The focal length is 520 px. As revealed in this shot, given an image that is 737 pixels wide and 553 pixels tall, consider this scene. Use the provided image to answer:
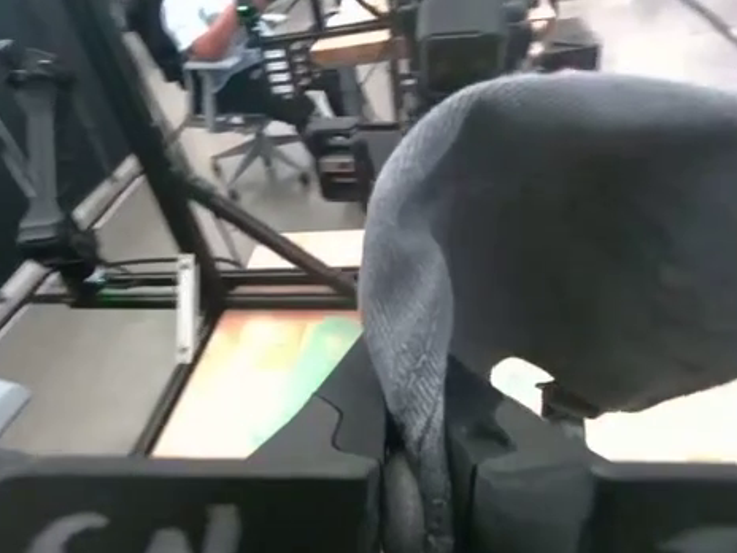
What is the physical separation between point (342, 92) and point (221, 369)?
1437mm

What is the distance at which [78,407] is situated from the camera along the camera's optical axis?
1.844 meters

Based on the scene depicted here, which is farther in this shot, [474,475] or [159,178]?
[159,178]

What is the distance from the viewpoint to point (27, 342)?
7.182 feet

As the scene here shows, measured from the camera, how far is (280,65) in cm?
189.4

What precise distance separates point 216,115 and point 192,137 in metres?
0.985

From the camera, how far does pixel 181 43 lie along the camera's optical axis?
2147 mm

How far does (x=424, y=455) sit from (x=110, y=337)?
7.742 feet

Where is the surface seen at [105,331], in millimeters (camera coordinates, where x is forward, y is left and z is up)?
(2175, 1149, -239)

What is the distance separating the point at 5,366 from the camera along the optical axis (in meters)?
2.080

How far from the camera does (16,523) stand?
0.035 meters

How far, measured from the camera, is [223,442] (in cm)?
60.0

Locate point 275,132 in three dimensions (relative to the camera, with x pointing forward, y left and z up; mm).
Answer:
(2723, 499, 767)

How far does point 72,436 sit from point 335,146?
6.117 feet

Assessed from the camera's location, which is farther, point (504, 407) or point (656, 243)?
point (656, 243)

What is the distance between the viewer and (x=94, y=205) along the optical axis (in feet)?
9.863

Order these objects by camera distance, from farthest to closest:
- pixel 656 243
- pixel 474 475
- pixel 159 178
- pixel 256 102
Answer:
pixel 256 102
pixel 159 178
pixel 656 243
pixel 474 475
